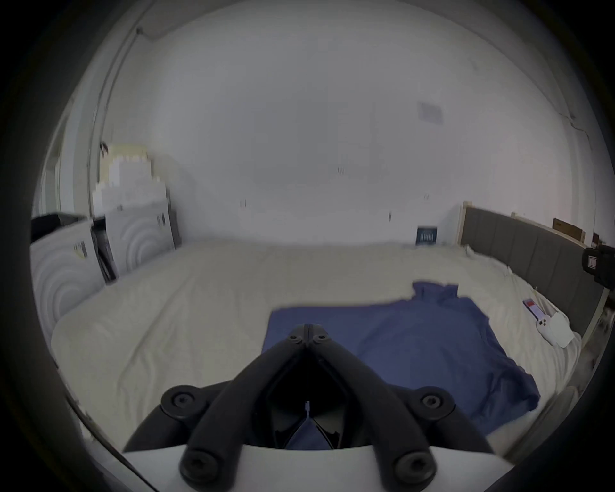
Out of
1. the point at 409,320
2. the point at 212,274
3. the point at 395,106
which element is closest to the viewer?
the point at 409,320

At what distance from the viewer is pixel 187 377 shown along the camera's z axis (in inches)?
10.06

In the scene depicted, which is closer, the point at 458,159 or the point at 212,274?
the point at 212,274

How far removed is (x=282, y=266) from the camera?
0.783m

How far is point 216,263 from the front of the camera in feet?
2.572

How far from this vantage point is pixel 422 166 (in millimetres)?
979

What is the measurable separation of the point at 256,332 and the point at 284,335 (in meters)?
0.072

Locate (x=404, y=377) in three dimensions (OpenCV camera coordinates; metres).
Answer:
(0.197, 0.268, 0.273)

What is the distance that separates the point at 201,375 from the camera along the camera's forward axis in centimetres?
26.8

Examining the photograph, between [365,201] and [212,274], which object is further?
[365,201]

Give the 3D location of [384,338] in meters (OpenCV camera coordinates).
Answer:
(0.186, 0.225, 0.381)

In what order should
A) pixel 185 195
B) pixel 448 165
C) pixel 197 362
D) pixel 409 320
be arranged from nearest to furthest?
pixel 197 362 < pixel 409 320 < pixel 448 165 < pixel 185 195

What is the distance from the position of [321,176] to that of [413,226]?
70.2cm

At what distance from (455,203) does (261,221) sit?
141.6 cm

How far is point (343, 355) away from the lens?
7.3cm

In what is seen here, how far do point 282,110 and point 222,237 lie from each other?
0.966 m

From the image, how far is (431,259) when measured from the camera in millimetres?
812

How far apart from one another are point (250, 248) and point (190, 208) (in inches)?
26.39

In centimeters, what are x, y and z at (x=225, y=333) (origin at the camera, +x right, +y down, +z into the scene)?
(-20.8, 21.9, 39.4)

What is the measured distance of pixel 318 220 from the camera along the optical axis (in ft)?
3.758

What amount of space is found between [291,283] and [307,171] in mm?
731

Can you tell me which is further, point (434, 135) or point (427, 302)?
point (434, 135)

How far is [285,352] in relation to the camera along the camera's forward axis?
76mm
